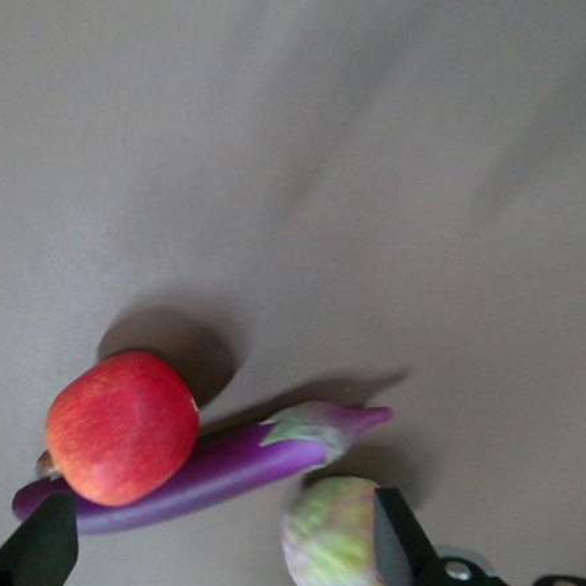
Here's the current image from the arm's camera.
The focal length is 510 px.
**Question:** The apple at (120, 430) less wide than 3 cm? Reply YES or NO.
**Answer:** NO

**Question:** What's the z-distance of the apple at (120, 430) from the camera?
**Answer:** about 0.23 m

